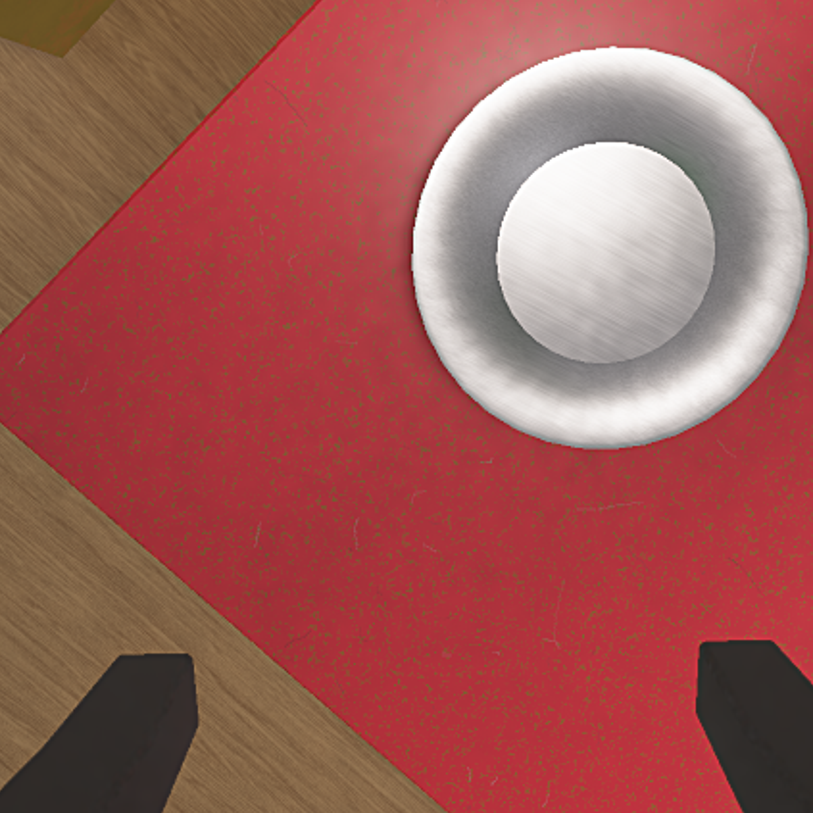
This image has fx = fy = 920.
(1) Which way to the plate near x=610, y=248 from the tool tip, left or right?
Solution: right
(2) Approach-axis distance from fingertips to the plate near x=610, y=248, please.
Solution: 11.9 in
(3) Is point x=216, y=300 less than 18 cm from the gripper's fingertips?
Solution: no
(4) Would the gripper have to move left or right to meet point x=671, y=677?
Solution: right
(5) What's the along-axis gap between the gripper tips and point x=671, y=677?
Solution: 12.0 in
